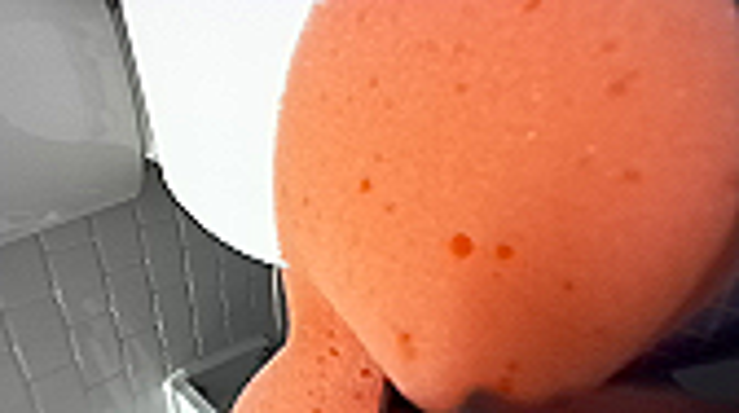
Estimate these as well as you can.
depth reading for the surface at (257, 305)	1078 millimeters.
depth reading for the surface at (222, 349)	1025 millimeters.
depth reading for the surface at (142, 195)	768 millimeters.
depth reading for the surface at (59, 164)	512 millimeters.
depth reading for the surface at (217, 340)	1007 millimeters.
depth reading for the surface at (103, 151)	541 millimeters.
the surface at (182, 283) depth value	888 millimeters.
